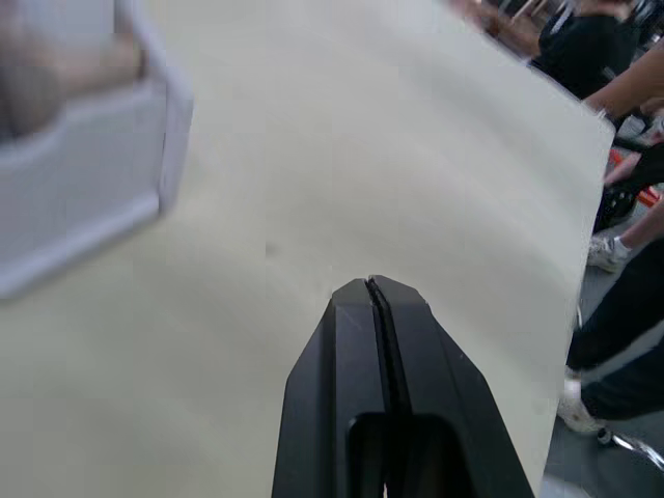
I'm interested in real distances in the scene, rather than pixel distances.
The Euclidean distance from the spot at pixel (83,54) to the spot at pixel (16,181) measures 45 millimeters.
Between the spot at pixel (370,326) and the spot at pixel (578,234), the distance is 357 millimeters.
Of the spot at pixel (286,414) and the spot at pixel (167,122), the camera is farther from the spot at pixel (167,122).
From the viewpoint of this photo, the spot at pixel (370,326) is 71 millimeters away.
